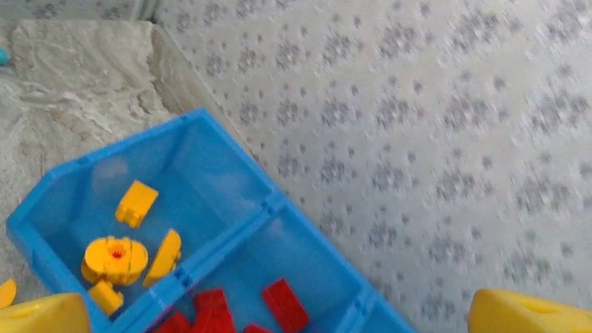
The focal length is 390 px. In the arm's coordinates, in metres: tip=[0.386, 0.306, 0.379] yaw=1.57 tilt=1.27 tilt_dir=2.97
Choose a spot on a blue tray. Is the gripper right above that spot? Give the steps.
Blue tray: at (210, 168)
Going straight down, the gripper lands: below the picture
Offset right in the picture ~ 0.059 m
Offset up in the picture ~ 0.317 m
Picture right, in the arm's axes = (cos(yaw), sin(yaw)) = (cos(1.57), sin(1.57)) = (0.001, 1.000)
Picture up, in the arm's axes = (-sin(yaw), cos(yaw)) = (-1.000, 0.001)
Move = offset right * picture right + offset up * picture up = 0.059 * (0.001, 1.000) + 0.317 * (-1.000, 0.001) = (-0.317, 0.059) m
Target = tip + move = (0.386, 0.306) + (-0.317, 0.059) = (0.069, 0.365) m
Length of the move = sqrt((-0.317)**2 + 0.059**2) = 0.322 m
Lined up (within 0.02 m)? 0.322 >= 0.02, so no
